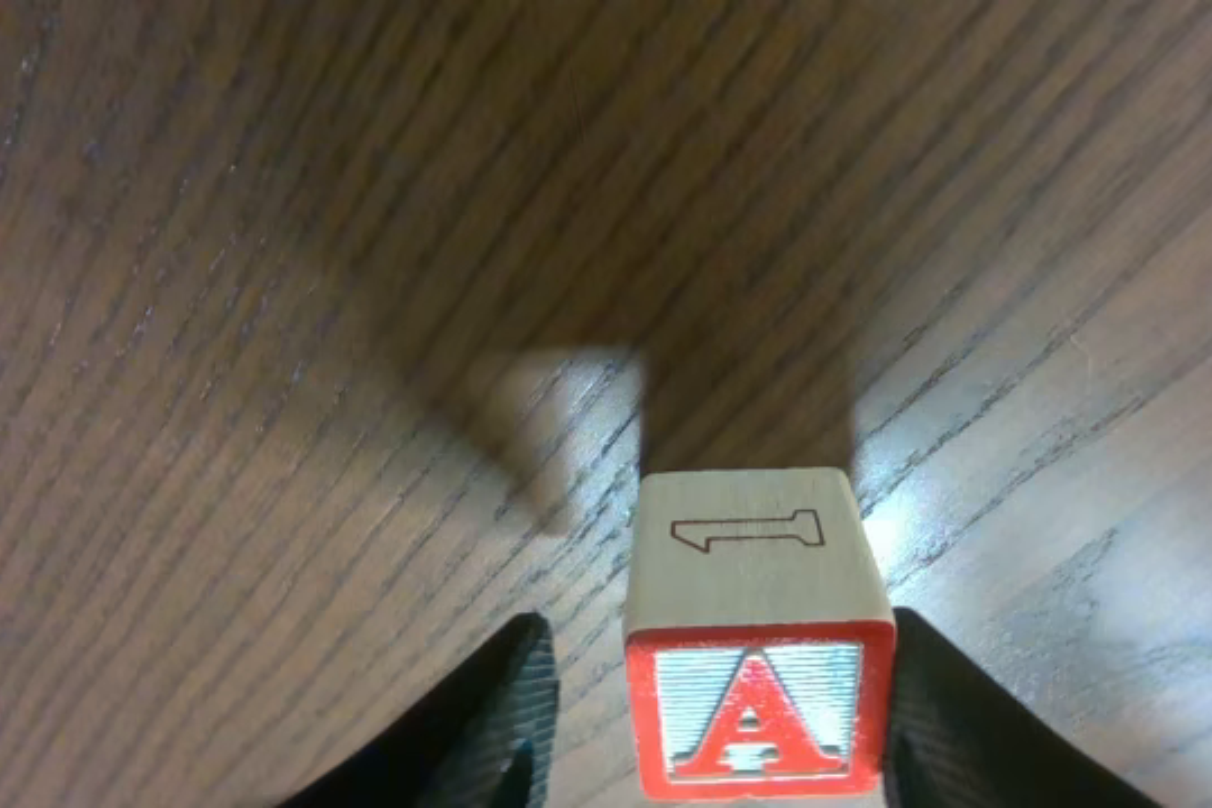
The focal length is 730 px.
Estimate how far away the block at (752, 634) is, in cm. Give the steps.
Physical span ≈ 2.9 cm
Edges: (624, 638), (894, 631)
Span in the image = √((894 − 624)² + (638 − 631)²) = 270 px
Depth = focal length × physical span ÷ span in the image = 730 × 2.9 ÷ 270 = 7.8 cm
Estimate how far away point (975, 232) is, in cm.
8.6
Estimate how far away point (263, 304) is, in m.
0.089
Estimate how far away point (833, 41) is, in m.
0.077
